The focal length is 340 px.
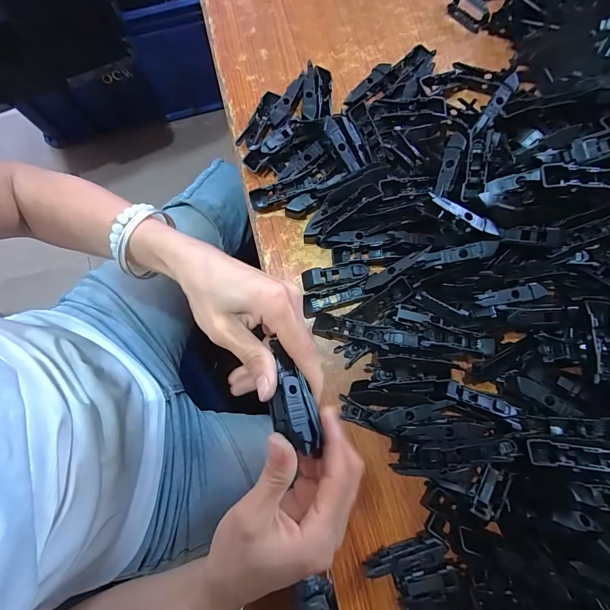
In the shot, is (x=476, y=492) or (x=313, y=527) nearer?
(x=313, y=527)

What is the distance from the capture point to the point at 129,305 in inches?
16.78

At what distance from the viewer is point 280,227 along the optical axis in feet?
1.11

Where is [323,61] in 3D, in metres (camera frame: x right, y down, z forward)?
(0.020, -0.263, 0.370)

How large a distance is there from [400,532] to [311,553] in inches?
5.55

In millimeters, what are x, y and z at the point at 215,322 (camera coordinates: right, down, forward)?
(-58, 11, 219)

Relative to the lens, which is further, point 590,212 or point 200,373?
point 200,373

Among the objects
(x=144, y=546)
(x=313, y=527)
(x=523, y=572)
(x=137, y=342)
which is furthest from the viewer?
(x=137, y=342)

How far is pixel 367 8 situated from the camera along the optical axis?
38.4cm

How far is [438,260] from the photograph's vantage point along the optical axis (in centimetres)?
28.3

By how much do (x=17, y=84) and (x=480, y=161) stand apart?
80.5 cm

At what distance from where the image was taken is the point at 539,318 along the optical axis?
0.28 m

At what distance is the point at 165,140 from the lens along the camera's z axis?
3.405 feet

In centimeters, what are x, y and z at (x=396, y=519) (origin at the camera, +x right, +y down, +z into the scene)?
(7.8, 18.1, 29.0)

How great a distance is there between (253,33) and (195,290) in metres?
0.33

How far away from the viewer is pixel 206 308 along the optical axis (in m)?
0.22

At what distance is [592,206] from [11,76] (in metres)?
0.89

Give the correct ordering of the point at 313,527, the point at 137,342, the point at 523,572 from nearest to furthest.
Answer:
the point at 313,527
the point at 523,572
the point at 137,342

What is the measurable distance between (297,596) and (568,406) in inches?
28.79

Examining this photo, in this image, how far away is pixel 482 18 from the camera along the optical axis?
371 mm

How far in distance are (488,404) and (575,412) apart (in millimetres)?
64

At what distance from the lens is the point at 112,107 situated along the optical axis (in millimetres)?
917

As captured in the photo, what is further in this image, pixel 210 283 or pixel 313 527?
pixel 210 283
